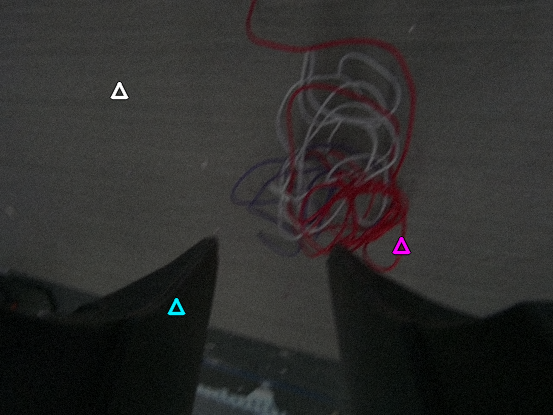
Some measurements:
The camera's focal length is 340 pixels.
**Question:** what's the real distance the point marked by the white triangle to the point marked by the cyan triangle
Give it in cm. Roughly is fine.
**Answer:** 24cm

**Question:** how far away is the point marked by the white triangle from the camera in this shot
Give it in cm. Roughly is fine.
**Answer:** 27cm

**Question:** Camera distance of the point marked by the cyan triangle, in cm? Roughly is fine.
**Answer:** 9cm

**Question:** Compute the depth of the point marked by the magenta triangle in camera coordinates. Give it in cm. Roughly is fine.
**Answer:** 23cm

